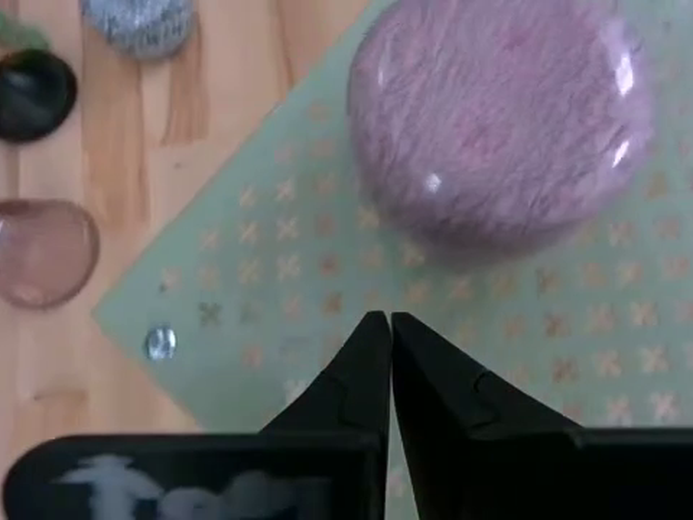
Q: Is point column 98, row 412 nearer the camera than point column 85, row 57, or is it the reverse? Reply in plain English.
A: It looks like point column 98, row 412 is nearer.
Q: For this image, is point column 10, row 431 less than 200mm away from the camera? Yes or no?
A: No.
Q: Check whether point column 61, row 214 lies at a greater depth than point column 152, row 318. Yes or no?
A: Yes.
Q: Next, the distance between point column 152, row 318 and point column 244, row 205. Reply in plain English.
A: Just about 41mm.
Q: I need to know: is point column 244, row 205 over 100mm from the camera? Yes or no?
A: Yes.
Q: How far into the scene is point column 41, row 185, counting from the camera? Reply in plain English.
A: 303mm.
